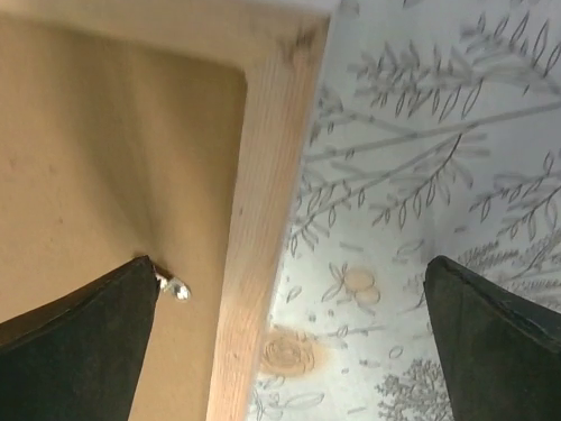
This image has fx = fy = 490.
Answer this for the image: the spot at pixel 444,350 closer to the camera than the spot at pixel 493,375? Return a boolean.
false

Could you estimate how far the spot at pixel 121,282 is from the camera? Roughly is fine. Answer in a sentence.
It's 119 mm away.

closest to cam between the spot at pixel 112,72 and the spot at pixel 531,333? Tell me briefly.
Going with the spot at pixel 531,333.

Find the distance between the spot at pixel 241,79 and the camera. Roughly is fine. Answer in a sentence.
I'd say 125 mm.

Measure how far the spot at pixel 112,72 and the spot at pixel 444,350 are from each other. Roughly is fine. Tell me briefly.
About 114 mm.

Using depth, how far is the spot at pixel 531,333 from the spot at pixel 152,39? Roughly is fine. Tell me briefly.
Close to 108 mm.

